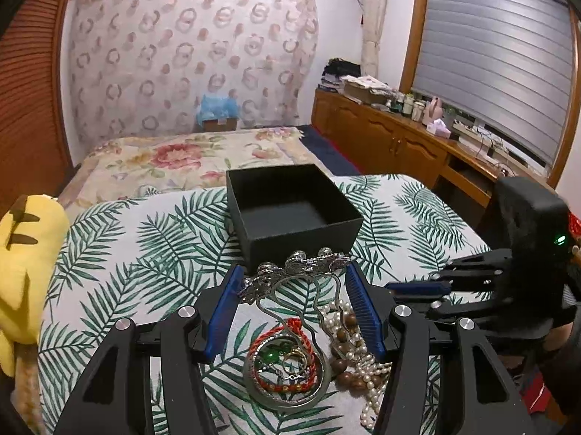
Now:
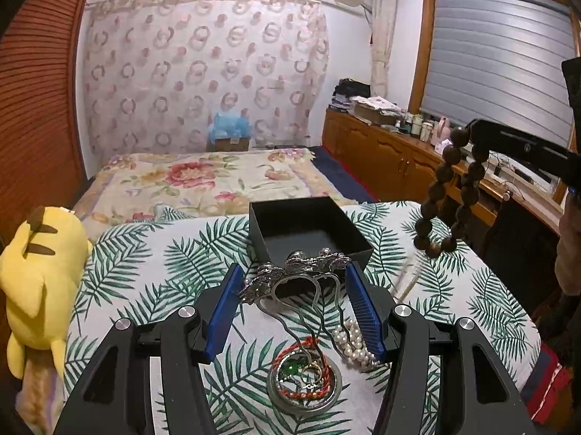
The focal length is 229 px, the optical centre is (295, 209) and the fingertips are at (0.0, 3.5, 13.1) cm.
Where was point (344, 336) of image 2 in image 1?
[332, 318]
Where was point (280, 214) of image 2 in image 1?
[260, 184]
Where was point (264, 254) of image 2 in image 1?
[240, 226]
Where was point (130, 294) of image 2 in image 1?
[101, 276]
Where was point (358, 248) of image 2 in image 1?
[347, 217]
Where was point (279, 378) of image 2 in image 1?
[256, 367]
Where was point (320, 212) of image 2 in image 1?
[305, 181]
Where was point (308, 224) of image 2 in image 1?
[292, 195]
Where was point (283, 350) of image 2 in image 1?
[262, 334]
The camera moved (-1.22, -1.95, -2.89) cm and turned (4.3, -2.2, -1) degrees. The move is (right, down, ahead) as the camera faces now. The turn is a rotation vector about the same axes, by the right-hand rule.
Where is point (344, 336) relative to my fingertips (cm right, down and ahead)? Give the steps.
In image 1: (332, 318)
Lens distortion: too large to triangulate
Estimated depth ≈ 21.9 cm
Right of the camera ≈ 5.4 cm
Down from the camera ≈ 13.9 cm
From the fingertips = (right, down, depth) − fingertips = (5.4, 13.9, 21.9) − (0.0, 3.5, 13.1) = (5.4, 10.4, 8.8) cm
Would the fingertips close on that exact spot? no
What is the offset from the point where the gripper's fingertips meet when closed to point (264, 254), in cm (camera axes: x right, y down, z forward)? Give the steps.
In image 1: (240, 226)
Lens distortion: small
With the camera's turn undone = (240, 226) rotated by (-4.3, 2.2, 1) degrees = (248, 242)
Shift in x = 248 − 264 = -16 px
Pixels from centre = 248 − 295 = -47 px
Depth = (focal length × move right − pixels from centre × move ahead) ÷ shift = (229 × (-1.22) − (-47) × (-2.89)) ÷ (-16) = (-279.38 − 135.83) ÷ (-16) = -415.21 ÷ (-16) = 26.0 cm
Right of the camera = (x − centre x) × depth ÷ focal length = (264 − 295) × 26.0 ÷ 229 = -3.5 cm
Down from the camera = (y − centre y) × depth ÷ focal length = (254 − 209) × 26.0 ÷ 229 = 5.1 cm
From the fingertips = (right, down, depth) − fingertips = (-3.5, 5.1, 26.0) − (0.0, 3.5, 13.1) = (-3.5, 1.6, 12.9) cm
Would the fingertips close on that exact spot? no
